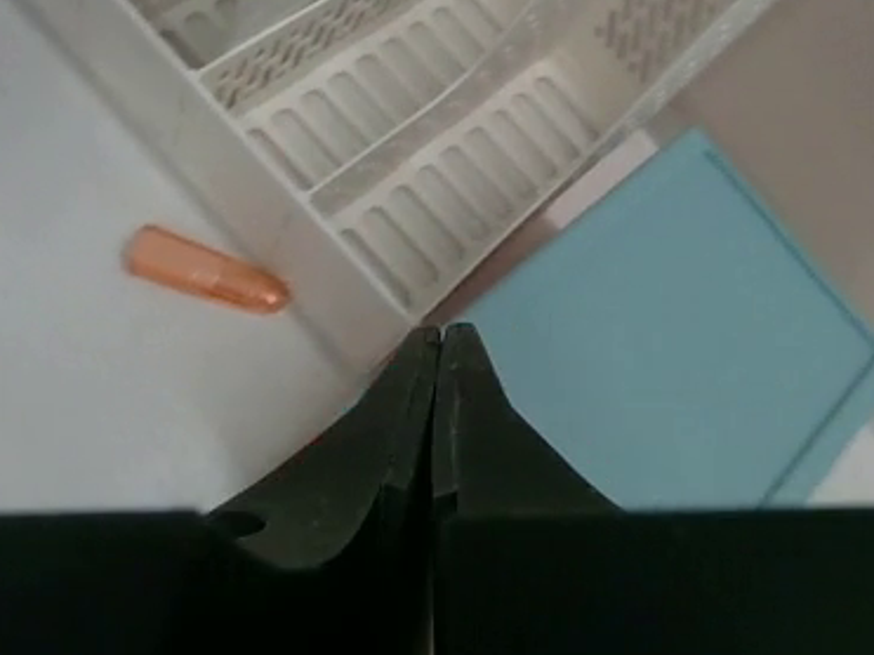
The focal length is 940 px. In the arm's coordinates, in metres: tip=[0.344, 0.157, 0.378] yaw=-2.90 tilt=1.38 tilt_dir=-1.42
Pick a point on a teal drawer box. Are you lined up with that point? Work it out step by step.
Teal drawer box: at (679, 349)
Going straight down, the gripper lands at: (173, 592)
Gap right in the image ≈ 0.189 m
Gap up in the image ≈ 0.093 m
Image right, in the arm's axes = (cos(yaw), sin(yaw)) = (cos(-2.90), sin(-2.90)) = (-0.971, -0.239)
Image up, in the arm's axes = (-sin(yaw), cos(yaw)) = (0.239, -0.971)
Move = gap right × image right + gap up × image up = 0.189 × (-0.971, -0.239) + 0.093 × (0.239, -0.971) = (-0.161, -0.135) m
Target = tip + move = (0.344, 0.157) + (-0.161, -0.135) = (0.183, 0.022) m
Length of the move = √((-0.161)² + (-0.135)²) = 0.210 m
Lined up (within 0.02 m)? 0.210 ≥ 0.02, so no
